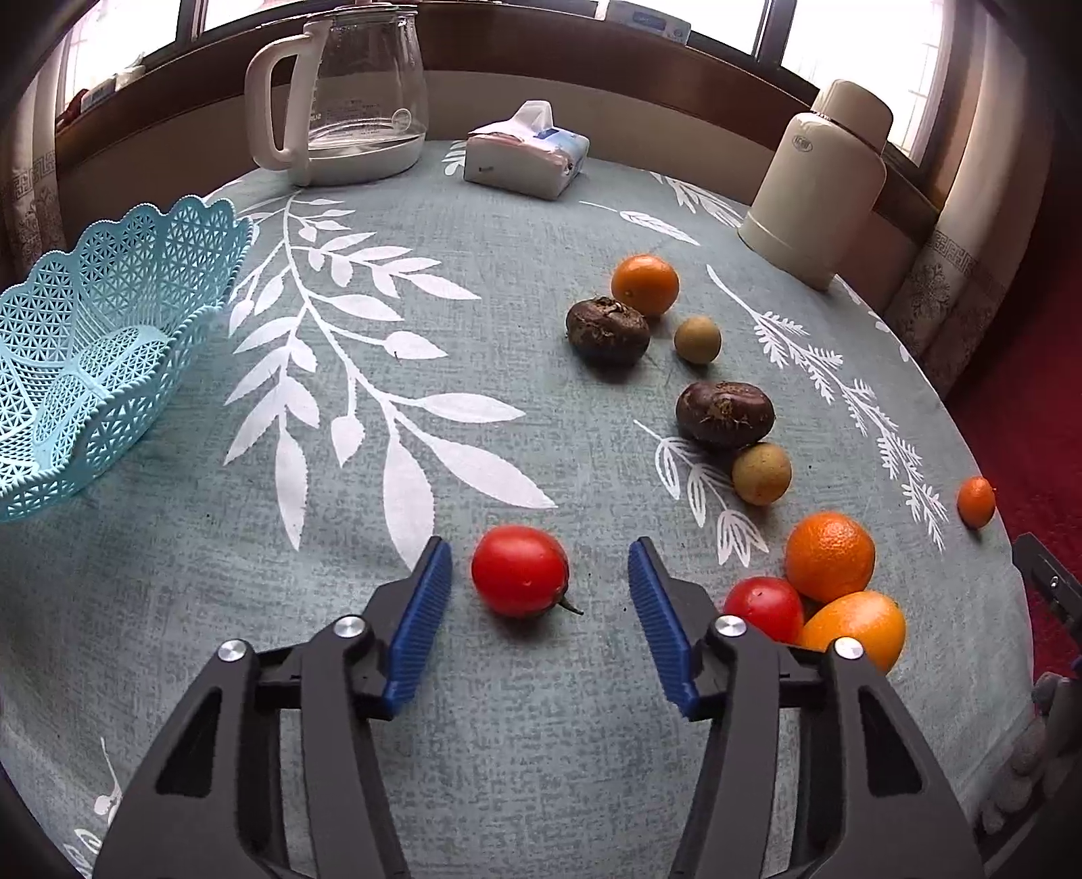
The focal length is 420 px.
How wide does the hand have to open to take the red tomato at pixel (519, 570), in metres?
About 0.027 m across.
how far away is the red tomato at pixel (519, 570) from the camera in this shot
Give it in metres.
About 0.105 m.
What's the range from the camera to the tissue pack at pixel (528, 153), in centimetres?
I'd say 29.5 cm.
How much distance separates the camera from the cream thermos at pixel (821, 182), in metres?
0.278 m from the camera.
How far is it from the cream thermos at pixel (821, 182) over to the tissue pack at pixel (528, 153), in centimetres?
About 29.0 cm.
